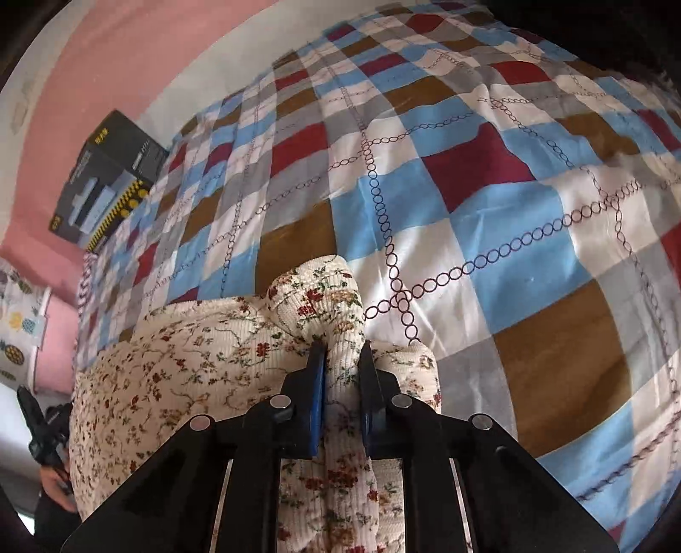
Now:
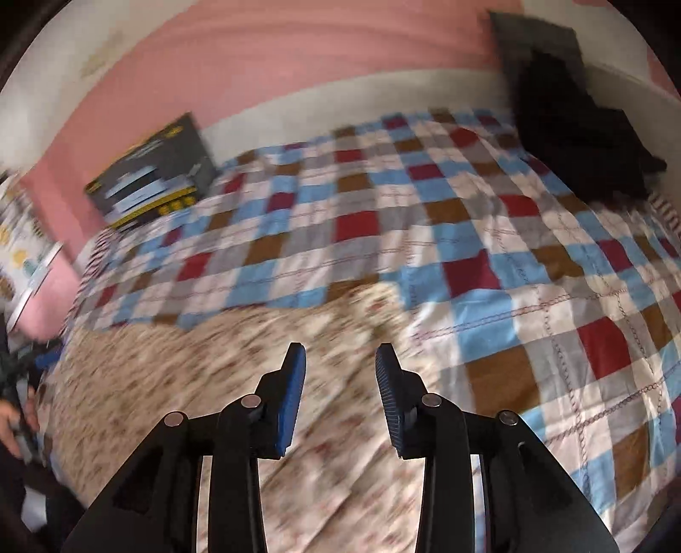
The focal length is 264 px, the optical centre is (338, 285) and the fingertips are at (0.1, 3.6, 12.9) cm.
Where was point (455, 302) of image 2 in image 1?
[458, 217]
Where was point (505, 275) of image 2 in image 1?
[534, 156]
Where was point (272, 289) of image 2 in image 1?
[205, 265]
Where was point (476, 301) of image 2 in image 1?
[496, 208]
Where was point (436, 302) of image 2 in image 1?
[424, 224]
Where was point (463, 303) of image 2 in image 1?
[472, 215]
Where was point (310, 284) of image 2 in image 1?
[242, 244]
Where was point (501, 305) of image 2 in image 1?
[541, 209]
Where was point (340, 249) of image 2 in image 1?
[279, 183]
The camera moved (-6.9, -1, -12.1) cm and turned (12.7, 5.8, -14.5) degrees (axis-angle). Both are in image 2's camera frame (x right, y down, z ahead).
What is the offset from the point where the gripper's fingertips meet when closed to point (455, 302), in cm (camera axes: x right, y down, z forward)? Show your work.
Match in image 1: (458, 217)
Lens distortion: too large to triangulate
Estimated depth ≈ 26.5 cm
Right of the camera ≈ 12.6 cm
Down from the camera ≈ 1.8 cm
Offset = (right, down, depth) - fingertips = (12.6, 1.8, 26.5) - (0.1, 3.6, 12.9) = (12.5, -1.8, 13.6) cm
Would the fingertips close on that exact spot? no
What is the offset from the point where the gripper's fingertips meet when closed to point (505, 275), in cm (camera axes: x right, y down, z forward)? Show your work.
Match in image 1: (534, 156)
Lens distortion: too large to triangulate
Estimated depth ≈ 27.4 cm
Right of the camera ≈ 20.4 cm
Down from the camera ≈ -1.3 cm
Offset = (right, down, depth) - fingertips = (20.4, -1.3, 27.4) - (0.1, 3.6, 12.9) = (20.3, -4.9, 14.5) cm
Would the fingertips close on that exact spot? no
